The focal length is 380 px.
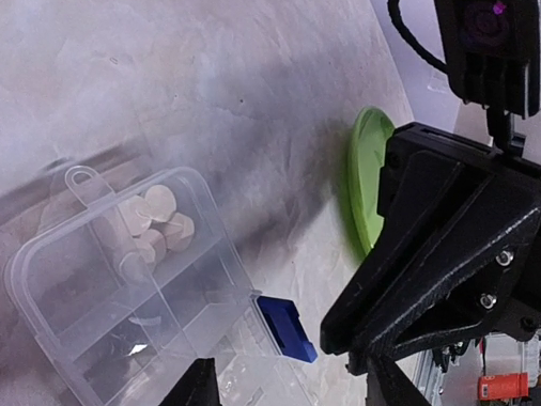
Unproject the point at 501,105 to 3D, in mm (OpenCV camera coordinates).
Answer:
(73, -30, 101)

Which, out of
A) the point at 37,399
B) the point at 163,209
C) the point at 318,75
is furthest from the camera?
the point at 318,75

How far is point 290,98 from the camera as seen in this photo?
0.697ft

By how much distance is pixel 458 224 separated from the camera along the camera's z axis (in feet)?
0.35

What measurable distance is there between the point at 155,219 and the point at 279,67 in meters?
0.13

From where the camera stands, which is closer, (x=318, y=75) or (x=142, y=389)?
(x=142, y=389)

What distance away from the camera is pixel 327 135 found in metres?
0.25

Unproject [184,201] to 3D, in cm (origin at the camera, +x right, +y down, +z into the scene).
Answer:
(-3.1, 0.0, 13.5)

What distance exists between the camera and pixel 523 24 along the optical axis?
0.254 feet

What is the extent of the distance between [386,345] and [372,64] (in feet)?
1.11

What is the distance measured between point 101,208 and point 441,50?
55.1 centimetres

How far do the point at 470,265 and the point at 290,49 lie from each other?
17.6cm

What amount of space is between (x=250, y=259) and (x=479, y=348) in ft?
2.47

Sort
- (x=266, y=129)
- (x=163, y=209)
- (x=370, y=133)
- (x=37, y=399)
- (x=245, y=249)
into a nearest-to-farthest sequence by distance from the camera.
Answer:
(x=37, y=399), (x=163, y=209), (x=245, y=249), (x=266, y=129), (x=370, y=133)

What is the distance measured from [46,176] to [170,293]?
0.06 metres

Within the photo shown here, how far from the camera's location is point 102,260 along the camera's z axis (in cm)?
10.3

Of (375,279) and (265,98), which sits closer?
(375,279)

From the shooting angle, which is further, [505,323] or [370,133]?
[370,133]

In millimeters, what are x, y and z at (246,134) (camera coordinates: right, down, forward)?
(-11, -32, 173)

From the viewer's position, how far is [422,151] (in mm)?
134

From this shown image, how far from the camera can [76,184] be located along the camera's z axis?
0.10 metres

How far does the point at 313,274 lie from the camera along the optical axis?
19.9cm

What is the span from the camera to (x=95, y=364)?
0.308ft
